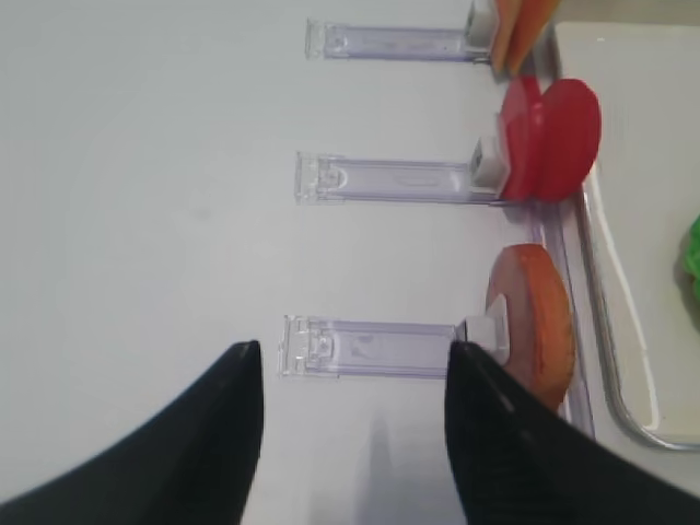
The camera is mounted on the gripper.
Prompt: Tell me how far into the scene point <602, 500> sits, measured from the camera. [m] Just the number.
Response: 0.06

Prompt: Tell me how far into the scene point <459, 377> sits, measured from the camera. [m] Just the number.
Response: 0.10

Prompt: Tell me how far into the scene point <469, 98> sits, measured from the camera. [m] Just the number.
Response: 0.43

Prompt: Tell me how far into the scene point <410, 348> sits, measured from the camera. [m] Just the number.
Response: 0.34

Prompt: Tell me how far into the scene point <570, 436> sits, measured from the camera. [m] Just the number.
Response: 0.08

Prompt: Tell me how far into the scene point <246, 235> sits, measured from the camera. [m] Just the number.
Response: 0.37

